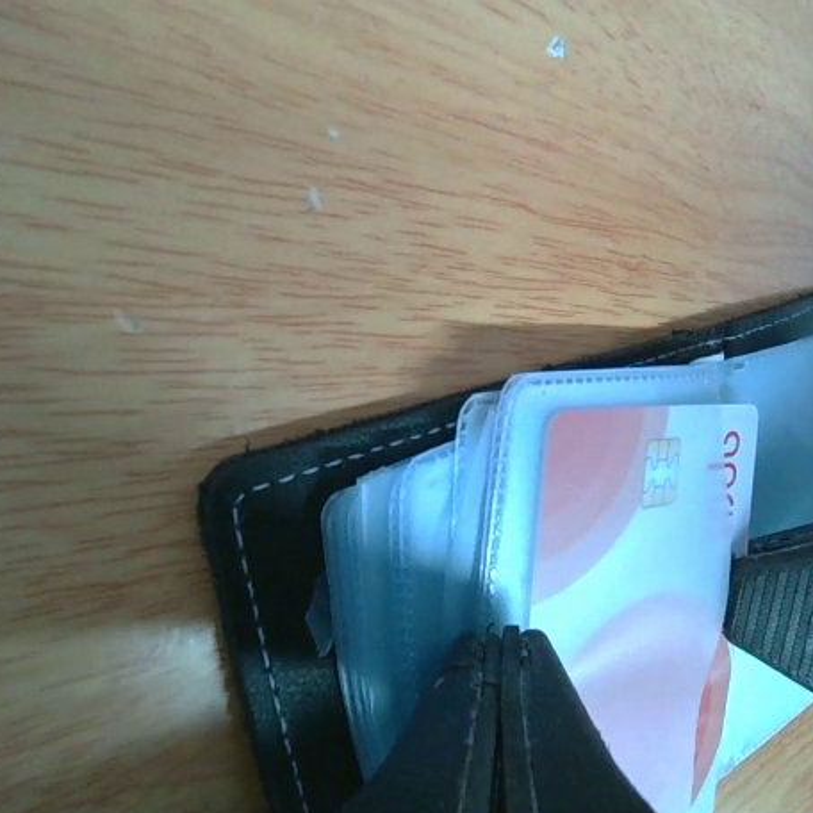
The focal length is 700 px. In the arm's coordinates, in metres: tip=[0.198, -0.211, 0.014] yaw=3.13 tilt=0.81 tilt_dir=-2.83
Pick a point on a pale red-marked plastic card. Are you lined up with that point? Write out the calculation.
Pale red-marked plastic card: at (626, 535)
Spot straight below the gripper: (449, 640)
Error right in the image ≈ 0.026 m
Error up in the image ≈ 0.012 m
Image right, in the arm's axes = (cos(yaw), sin(yaw)) = (cos(3.13), sin(3.13)) = (-1.000, 0.012)
Image up, in the arm's axes = (-sin(yaw), cos(yaw)) = (-0.012, -1.000)
Move = error right × image right + error up × image up = 0.026 × (-1.000, 0.012) + 0.012 × (-0.012, -1.000) = (-0.026, -0.012) m
Goal = tip + move = (0.198, -0.211) + (-0.026, -0.012) = (0.172, -0.223) m
Length of the move = √((-0.026)² + (-0.012)²) = 0.029 m
Lined up (within 0.02 m)? 0.029 ≥ 0.02, so no
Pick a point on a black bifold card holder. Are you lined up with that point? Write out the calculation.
Black bifold card holder: at (270, 535)
Spot straight below the gripper: (449, 640)
Error right in the image ≈ -0.028 m
Error up in the image ≈ 0.025 m
Image right, in the arm's axes = (cos(yaw), sin(yaw)) = (cos(3.13), sin(3.13)) = (-1.000, 0.012)
Image up, in the arm's axes = (-sin(yaw), cos(yaw)) = (-0.012, -1.000)
Move = error right × image right + error up × image up = -0.028 × (-1.000, 0.012) + 0.025 × (-0.012, -1.000) = (0.028, -0.025) m
Goal = tip + move = (0.198, -0.211) + (0.028, -0.025) = (0.226, -0.236) m
Length of the move = √(0.028² + (-0.025)²) = 0.038 m
Lined up (within 0.02 m)? 0.038 ≥ 0.02, so no
